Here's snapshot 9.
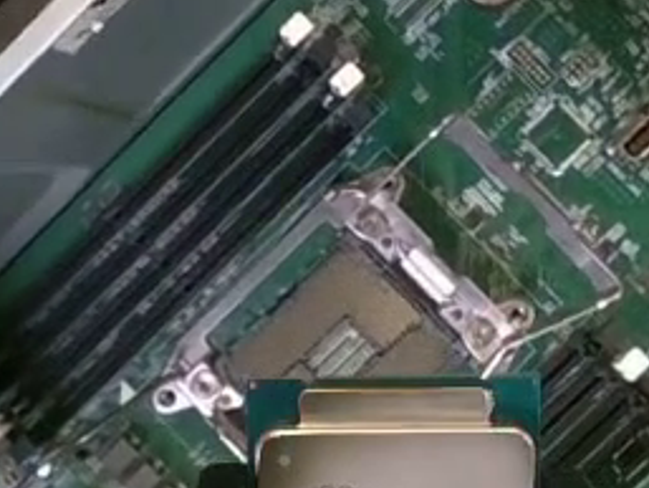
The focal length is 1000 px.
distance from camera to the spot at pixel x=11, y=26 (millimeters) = 151
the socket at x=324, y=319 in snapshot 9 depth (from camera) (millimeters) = 298
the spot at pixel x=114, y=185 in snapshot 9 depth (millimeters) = 304
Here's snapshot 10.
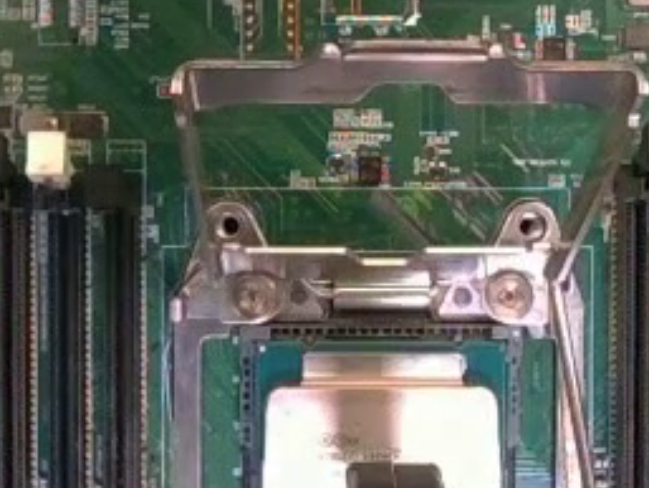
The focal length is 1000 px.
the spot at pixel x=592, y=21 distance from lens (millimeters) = 183
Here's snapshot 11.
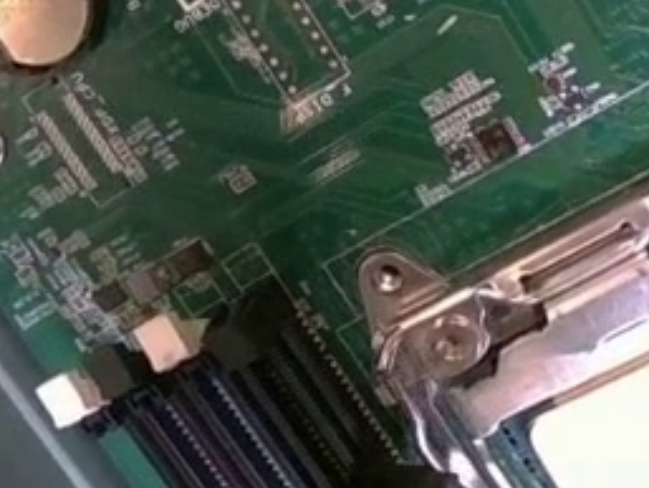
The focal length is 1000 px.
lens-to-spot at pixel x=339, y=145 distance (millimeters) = 153
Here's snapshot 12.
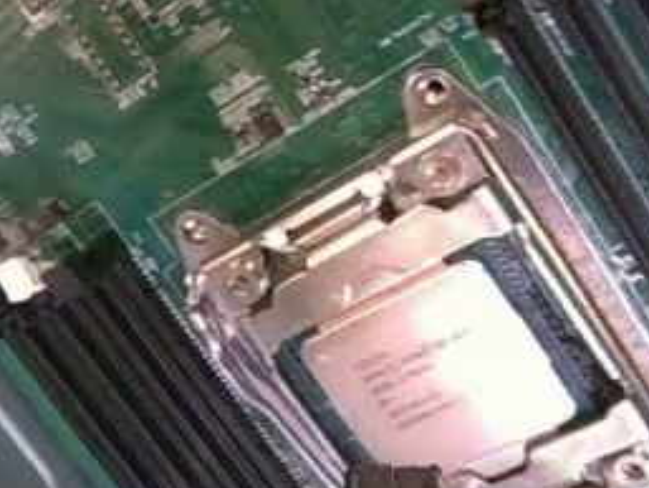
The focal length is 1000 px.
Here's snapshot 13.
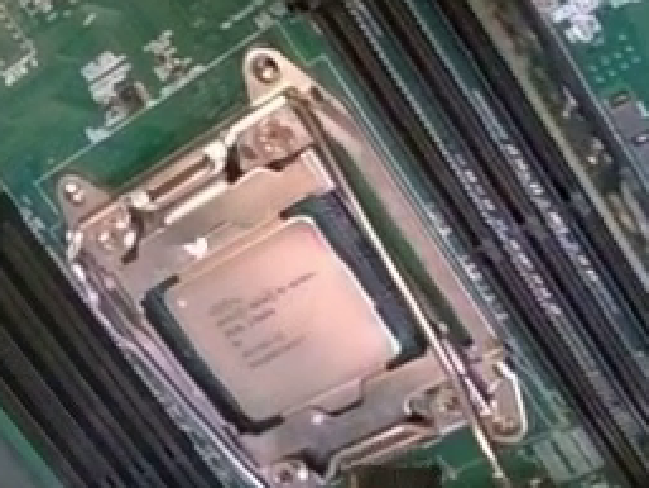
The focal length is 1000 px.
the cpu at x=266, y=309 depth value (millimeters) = 217
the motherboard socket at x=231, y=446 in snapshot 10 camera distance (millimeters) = 185
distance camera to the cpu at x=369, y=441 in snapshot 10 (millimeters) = 180
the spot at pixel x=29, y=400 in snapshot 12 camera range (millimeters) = 229
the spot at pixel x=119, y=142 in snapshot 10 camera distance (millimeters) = 184
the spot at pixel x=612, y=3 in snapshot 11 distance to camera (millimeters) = 138
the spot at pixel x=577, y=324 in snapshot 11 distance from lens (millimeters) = 149
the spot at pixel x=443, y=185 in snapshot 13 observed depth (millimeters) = 200
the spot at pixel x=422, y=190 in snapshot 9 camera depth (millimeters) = 301
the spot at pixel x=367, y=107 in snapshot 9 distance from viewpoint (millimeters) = 279
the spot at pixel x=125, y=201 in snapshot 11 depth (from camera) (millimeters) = 163
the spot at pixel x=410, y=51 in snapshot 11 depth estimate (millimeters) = 146
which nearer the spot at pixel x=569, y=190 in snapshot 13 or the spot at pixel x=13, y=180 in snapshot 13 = spot at pixel x=569, y=190 in snapshot 13
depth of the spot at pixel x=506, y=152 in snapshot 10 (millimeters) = 185
